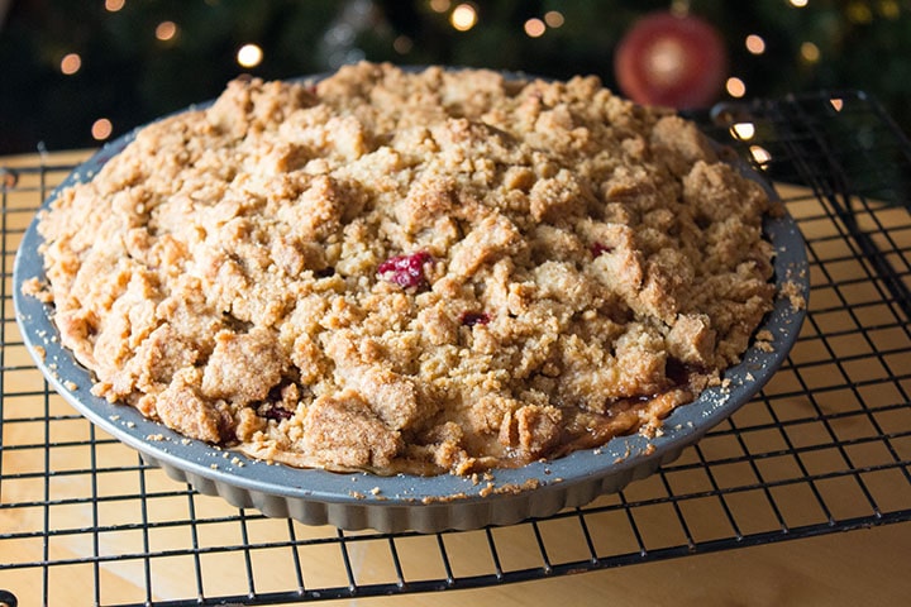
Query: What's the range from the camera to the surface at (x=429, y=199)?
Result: roughly 0.606 m
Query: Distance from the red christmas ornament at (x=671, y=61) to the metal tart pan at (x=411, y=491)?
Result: roughly 0.424 m
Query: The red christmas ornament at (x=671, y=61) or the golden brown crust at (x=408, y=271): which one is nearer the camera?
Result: the golden brown crust
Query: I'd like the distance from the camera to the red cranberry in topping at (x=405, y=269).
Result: roughly 0.593 m
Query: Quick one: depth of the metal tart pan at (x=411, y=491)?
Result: roughly 0.536 m
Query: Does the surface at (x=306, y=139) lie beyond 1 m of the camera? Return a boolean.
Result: false
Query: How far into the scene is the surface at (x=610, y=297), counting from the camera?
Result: roughly 0.592 m
